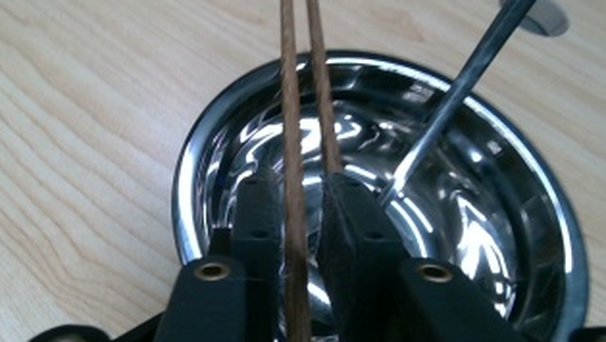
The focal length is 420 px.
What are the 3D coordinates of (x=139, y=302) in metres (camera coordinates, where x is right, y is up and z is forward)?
(-0.063, -0.051, 0.154)

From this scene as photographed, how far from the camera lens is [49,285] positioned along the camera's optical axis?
150 mm

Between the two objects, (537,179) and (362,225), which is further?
(537,179)

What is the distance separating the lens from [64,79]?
0.660 ft

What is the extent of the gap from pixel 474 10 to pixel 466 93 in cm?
15.8

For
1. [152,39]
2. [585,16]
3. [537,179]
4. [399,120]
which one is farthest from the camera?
[585,16]

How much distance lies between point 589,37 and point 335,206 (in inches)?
11.84

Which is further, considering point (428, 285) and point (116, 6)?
point (116, 6)

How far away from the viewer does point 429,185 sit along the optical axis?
0.18m

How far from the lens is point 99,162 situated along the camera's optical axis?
0.595 feet

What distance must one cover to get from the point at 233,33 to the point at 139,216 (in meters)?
0.12

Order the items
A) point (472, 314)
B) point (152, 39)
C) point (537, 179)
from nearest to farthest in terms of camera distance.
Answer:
point (472, 314)
point (537, 179)
point (152, 39)

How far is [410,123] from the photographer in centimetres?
18.1

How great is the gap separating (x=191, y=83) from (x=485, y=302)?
0.19 m

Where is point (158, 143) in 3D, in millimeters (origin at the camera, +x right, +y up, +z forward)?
(-68, 13, 193)

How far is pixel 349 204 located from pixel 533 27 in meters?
0.28

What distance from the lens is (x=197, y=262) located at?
71 millimetres

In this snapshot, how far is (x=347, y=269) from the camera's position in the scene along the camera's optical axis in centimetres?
7.9

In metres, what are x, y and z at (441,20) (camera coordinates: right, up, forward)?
(0.089, 0.098, 0.286)

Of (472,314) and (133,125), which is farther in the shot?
(133,125)

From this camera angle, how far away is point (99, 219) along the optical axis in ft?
0.55

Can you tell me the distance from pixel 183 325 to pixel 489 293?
0.14 meters

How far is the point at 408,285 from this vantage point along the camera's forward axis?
0.226 feet
